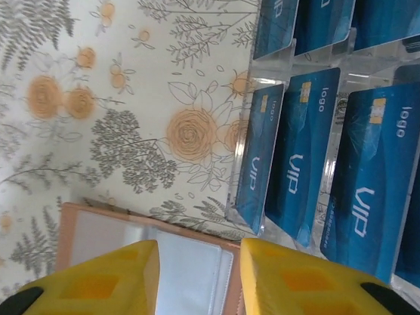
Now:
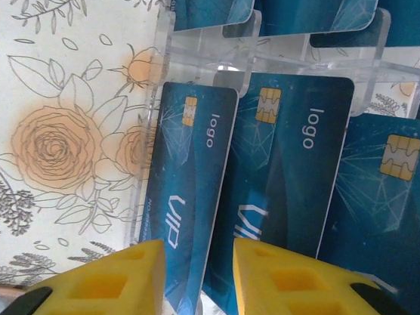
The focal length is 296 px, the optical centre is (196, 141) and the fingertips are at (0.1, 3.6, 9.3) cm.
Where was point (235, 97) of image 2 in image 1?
[282, 91]
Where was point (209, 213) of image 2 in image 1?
[271, 159]
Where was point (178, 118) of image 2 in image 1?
[259, 110]
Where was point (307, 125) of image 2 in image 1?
[321, 98]
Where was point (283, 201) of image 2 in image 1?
[309, 148]
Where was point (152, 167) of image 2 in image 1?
[245, 145]
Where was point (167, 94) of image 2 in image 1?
[255, 97]
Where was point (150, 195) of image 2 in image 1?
[243, 164]
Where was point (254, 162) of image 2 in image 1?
[298, 127]
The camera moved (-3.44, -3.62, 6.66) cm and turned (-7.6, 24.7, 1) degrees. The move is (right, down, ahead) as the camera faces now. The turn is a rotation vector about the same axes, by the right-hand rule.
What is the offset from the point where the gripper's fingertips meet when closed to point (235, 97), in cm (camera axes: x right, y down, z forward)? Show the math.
Same point in image 1: (282, 91)
Lens distortion: small
With the camera's turn undone = (282, 91) rotated by (7.6, -24.7, -1) degrees = (151, 51)
Parallax in x = 151 − 235 = -84 px
Pixels from centre = 151 − 196 = -45 px
Depth = (focal length × move right − pixels from centre × move ahead) ÷ parallax = (296 × (-3.44) − (-45) × 6.66) ÷ (-84) = (-1018.24 − (-299.7)) ÷ (-84) = -718.54 ÷ (-84) = 8.6 cm
Right of the camera = (x − centre x) × depth ÷ focal length = (235 − 196) × 8.6 ÷ 296 = 1.1 cm
Down from the camera = (y − centre y) × depth ÷ focal length = (97 − 141) × 8.6 ÷ 296 = -1.3 cm
Offset = (right, down, depth) − fingertips = (1.1, -1.3, 8.6) − (0.1, 3.6, 9.3) = (1.0, -4.9, -0.7) cm
Between the fingers? no
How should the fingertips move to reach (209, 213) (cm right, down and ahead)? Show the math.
Same point in image 1: (271, 159)
Lens distortion: small
With the camera's turn undone = (271, 159) rotated by (7.6, -24.7, -1) degrees = (141, 119)
Parallax in y = 119 − 213 = -94 px
Pixels from centre = 119 − 141 = -22 px
Depth = (focal length × move down − pixels from centre × move ahead) ÷ parallax = (296 × (-3.62) − (-22) × 6.66) ÷ (-94) = (-1071.52 − (-146.52)) ÷ (-94) = -925 ÷ (-94) = 9.8 cm
Right of the camera = (x − centre x) × depth ÷ focal length = (209 − 196) × 9.8 ÷ 296 = 0.4 cm
Down from the camera = (y − centre y) × depth ÷ focal length = (213 − 141) × 9.8 ÷ 296 = 2.4 cm
Offset = (right, down, depth) − fingertips = (0.4, 2.4, 9.8) − (0.1, 3.6, 9.3) = (0.3, -1.2, 0.5) cm
Between the fingers? maybe
